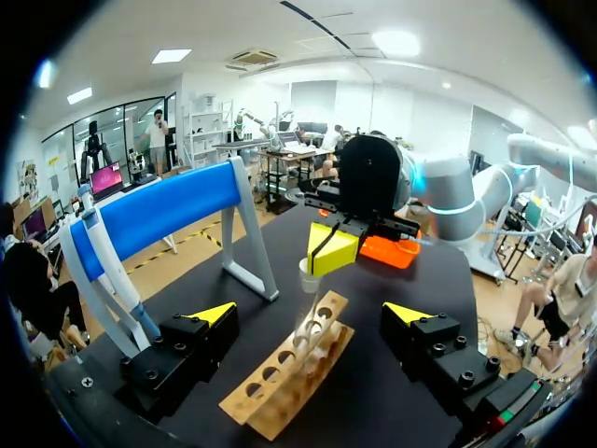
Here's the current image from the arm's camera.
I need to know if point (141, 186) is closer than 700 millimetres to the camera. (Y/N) N
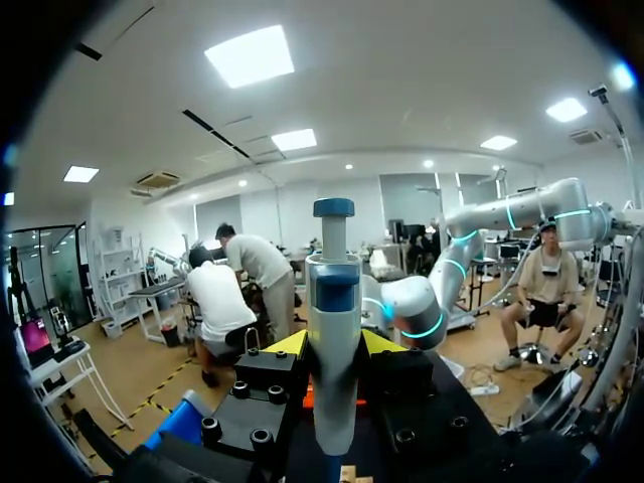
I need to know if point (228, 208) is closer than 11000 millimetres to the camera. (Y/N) Y
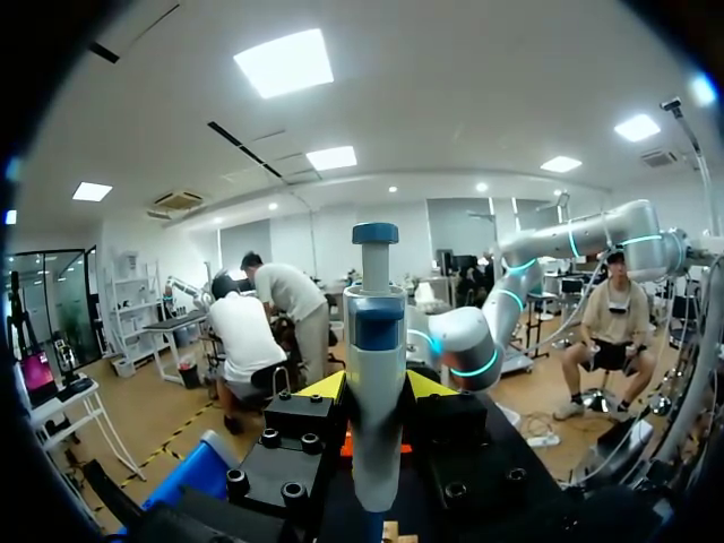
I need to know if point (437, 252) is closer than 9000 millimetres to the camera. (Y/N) Y
